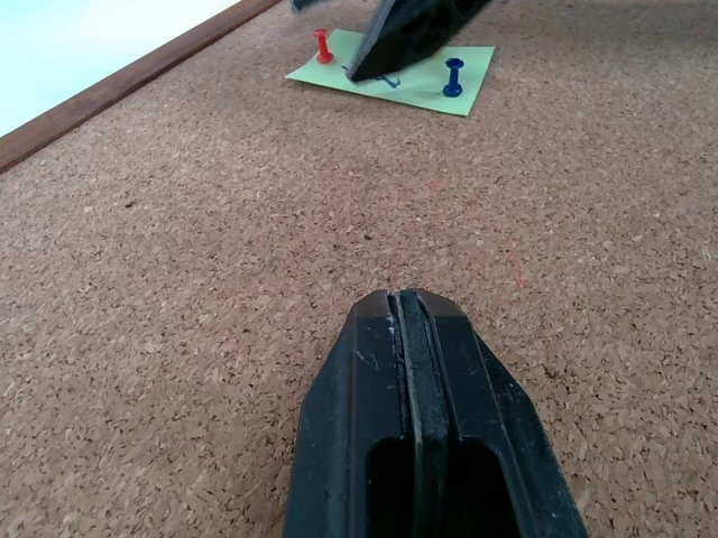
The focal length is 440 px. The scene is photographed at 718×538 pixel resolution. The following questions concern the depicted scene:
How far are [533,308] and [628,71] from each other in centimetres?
13.3

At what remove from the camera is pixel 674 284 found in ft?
0.36

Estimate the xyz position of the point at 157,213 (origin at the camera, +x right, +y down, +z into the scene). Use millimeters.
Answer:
(-64, -18, 139)

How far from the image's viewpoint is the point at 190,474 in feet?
0.29

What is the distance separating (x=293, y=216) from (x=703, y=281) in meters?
0.11

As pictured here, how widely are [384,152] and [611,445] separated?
0.11 m

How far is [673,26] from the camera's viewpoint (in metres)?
0.20

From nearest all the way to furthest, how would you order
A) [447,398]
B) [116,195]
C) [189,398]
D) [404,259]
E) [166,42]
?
[447,398] → [189,398] → [404,259] → [116,195] → [166,42]

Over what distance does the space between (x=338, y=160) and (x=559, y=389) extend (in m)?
0.10

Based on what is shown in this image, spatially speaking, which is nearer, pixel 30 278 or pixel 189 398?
pixel 189 398

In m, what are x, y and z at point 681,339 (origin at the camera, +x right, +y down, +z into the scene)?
(0.074, 0.016, 0.100)

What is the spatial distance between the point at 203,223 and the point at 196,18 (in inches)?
6.82

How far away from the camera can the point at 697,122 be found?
0.498 ft

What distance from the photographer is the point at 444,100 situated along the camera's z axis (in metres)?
0.17

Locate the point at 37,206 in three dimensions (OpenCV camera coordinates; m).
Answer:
(-0.107, -0.022, 0.144)

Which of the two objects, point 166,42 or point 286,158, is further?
point 166,42

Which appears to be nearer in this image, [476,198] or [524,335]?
[524,335]

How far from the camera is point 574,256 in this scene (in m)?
0.12

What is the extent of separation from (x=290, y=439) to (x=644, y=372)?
3.08 inches

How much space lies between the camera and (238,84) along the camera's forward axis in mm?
188

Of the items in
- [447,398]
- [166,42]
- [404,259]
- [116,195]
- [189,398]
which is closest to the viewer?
[447,398]

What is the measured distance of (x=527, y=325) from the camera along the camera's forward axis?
10.5cm

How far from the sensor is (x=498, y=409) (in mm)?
63
